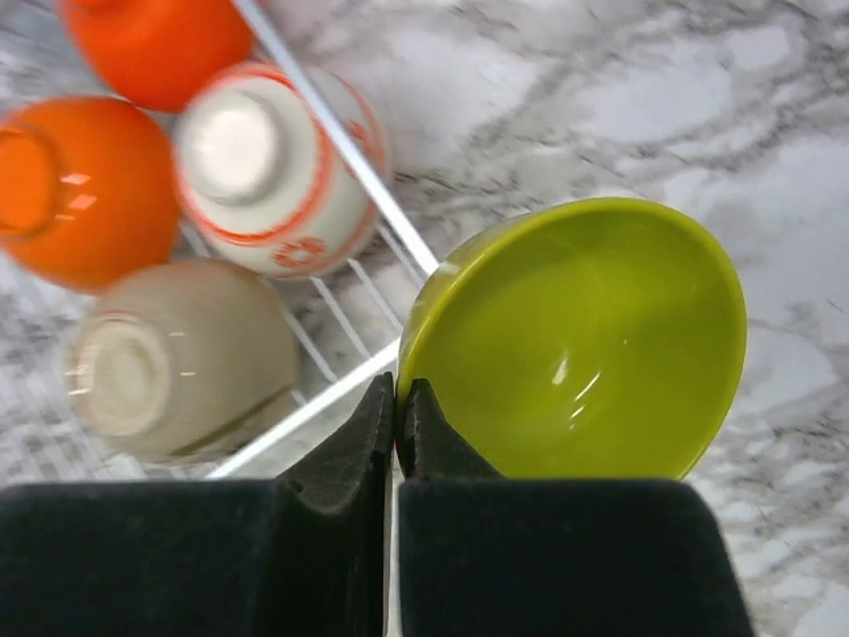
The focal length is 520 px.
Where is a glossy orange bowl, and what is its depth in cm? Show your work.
Position in the image: (89, 209)
Opposite edges: (90, 97), (90, 292)
Span in the image = 292 − 97 = 195 px
True span ≈ 10.6 cm
Distance from the camera = focal length × true span / span in the image = 520 × 10.6 / 195 = 28.3 cm
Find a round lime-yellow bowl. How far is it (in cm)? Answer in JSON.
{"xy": [576, 337], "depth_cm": 19.1}
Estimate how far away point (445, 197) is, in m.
0.313
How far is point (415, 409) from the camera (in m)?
0.114
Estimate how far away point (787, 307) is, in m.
0.275
